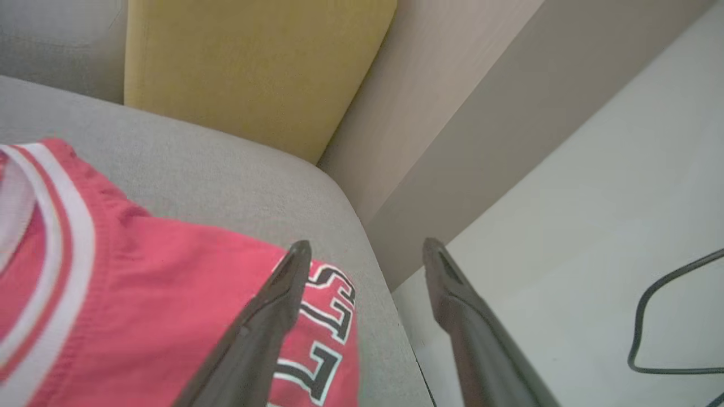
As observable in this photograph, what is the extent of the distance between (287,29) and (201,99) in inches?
5.80

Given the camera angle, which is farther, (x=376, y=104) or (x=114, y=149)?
(x=376, y=104)

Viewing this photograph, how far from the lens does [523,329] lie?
1.473 ft

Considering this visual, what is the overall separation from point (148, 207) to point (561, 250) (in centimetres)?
52.1

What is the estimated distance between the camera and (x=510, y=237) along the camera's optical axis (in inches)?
19.48

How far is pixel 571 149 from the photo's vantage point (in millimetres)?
436

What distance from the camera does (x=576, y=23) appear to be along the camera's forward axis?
281mm

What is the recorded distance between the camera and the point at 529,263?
1.510 ft

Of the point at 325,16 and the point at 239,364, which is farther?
the point at 325,16

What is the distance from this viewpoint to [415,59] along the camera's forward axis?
1.242ft

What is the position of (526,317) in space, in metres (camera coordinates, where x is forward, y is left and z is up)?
(0.448, -0.267, -0.151)

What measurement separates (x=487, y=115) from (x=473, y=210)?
20.9 centimetres

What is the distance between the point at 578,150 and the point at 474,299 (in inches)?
19.00

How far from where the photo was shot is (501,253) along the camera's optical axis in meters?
0.502

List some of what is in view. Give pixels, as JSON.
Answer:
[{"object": "dark cable", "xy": [640, 316]}]

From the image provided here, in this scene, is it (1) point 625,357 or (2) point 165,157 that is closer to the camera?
(2) point 165,157

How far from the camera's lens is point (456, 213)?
1.662ft

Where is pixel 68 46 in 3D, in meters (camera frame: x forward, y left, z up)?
(0.343, 0.390, 0.239)
